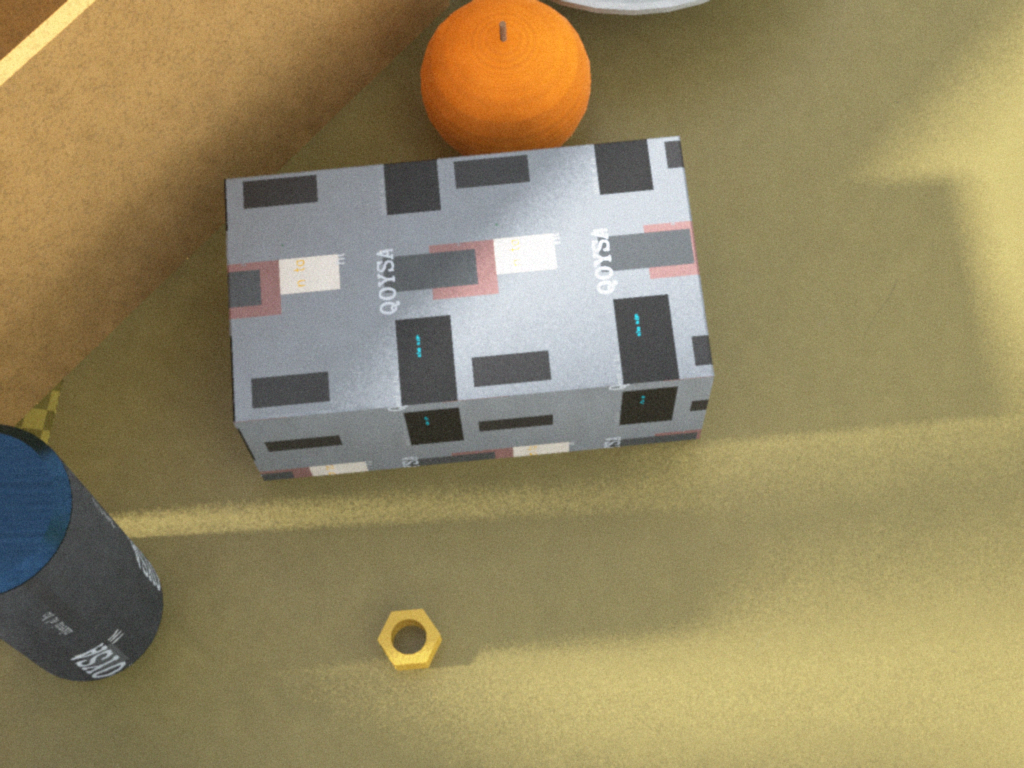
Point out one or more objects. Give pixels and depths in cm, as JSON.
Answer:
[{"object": "can", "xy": [68, 570], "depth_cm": 51.8}]

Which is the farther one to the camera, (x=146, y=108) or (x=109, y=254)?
(x=109, y=254)

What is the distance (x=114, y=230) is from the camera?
619mm

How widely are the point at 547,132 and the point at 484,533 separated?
0.151 metres

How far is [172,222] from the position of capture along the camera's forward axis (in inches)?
25.54

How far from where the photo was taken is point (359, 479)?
64.4 cm

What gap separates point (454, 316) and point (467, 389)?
0.089 feet

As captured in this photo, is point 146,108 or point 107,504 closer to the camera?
point 146,108

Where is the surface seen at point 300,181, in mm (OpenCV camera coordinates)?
(-75, -71, 613)

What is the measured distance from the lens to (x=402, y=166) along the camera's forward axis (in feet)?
2.014

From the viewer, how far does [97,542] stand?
0.536 metres

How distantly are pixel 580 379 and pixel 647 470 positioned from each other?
0.240ft

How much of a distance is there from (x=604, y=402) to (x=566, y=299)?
3.8 centimetres

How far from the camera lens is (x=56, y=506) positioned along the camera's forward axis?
50.4cm

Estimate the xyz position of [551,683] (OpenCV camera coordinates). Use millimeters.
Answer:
(14, 106, 616)

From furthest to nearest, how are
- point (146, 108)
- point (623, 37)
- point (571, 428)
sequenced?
point (623, 37), point (571, 428), point (146, 108)

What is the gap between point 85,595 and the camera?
54.1cm

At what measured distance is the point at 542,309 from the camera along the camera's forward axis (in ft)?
1.946
